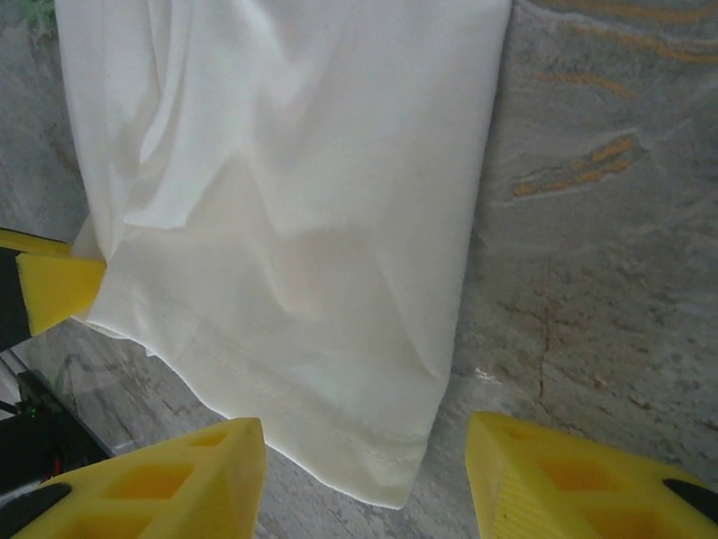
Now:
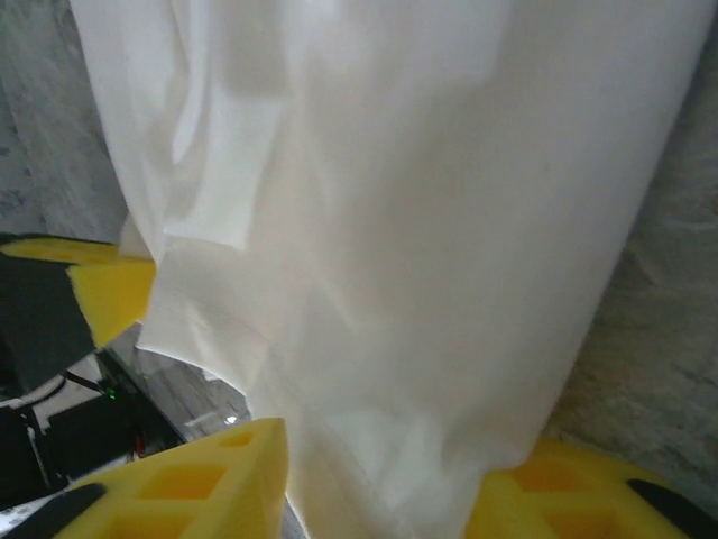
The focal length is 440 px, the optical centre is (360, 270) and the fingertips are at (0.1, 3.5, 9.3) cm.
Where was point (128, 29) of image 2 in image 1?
[113, 55]
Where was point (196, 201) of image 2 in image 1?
[156, 194]
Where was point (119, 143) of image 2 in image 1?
[89, 149]
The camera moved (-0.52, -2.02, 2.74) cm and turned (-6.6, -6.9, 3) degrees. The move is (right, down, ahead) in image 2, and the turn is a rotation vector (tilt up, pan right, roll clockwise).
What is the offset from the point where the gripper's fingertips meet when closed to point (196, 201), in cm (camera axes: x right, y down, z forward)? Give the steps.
In image 1: (156, 194)
Lens distortion: small
Without the rotation = (156, 194) rotated by (6.6, 6.9, -3) degrees = (208, 155)
Shift in y = 155 - 201 = -46 px
Pixels from centre = 155 - 270 = -115 px
Depth = (focal length * move down - pixels from centre * move ahead) / shift = (440 * (-2.02) - (-115) * 2.74) / (-46) = (-888.8 - (-315.1)) / (-46) = -573.7 / (-46) = 12.5 cm
Right of the camera = (x - centre x) * depth / focal length = (196 - 360) * 12.5 / 440 = -4.7 cm
Down from the camera = (y - centre y) * depth / focal length = (201 - 270) * 12.5 / 440 = -2.0 cm
From the fingertips = (right, down, depth) - fingertips = (-4.7, -2.0, 12.5) - (0.1, 3.5, 9.3) = (-4.8, -5.5, 3.2) cm
If I closed now, would that point be between the fingertips? no
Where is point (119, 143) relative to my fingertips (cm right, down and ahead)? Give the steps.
In image 1: (89, 149)
Lens distortion: small
Without the rotation = (89, 149) rotated by (6.6, 6.9, -3) degrees = (142, 115)
Shift in y = 115 - 143 = -28 px
Pixels from centre = 115 - 270 = -155 px
Depth = (focal length * move down - pixels from centre * move ahead) / shift = (440 * (-2.02) - (-155) * 2.74) / (-28) = (-888.8 - (-424.7)) / (-28) = -464.1 / (-28) = 16.6 cm
Right of the camera = (x - centre x) * depth / focal length = (119 - 360) * 16.6 / 440 = -9.1 cm
Down from the camera = (y - centre y) * depth / focal length = (143 - 270) * 16.6 / 440 = -4.8 cm
From the fingertips = (right, down, depth) - fingertips = (-9.1, -4.8, 16.6) - (0.1, 3.5, 9.3) = (-9.2, -8.3, 7.3) cm
If I closed now, would that point be between the fingertips? no
